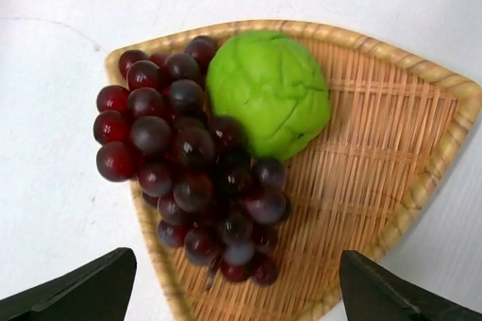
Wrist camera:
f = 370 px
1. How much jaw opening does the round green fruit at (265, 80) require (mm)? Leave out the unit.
70
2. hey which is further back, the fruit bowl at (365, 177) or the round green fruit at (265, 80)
fruit bowl
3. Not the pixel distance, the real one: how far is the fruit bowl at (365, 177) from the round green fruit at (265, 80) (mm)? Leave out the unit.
92
